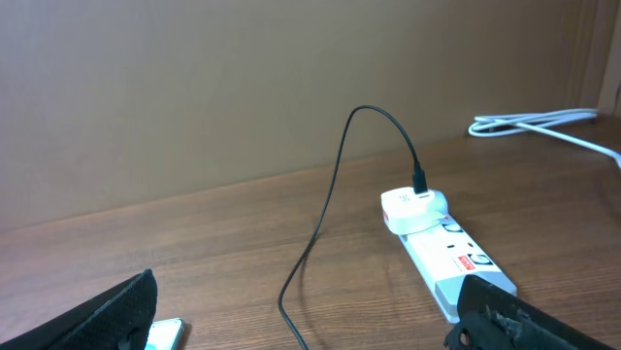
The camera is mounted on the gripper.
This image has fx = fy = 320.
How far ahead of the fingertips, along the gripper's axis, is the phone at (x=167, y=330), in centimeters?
Something like 15.8 cm.

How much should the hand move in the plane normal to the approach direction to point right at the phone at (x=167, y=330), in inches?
Move 5.8 in to the left and 8.4 in down.

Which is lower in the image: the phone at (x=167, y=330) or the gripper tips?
In the image, the phone at (x=167, y=330) appears lower than the gripper tips.

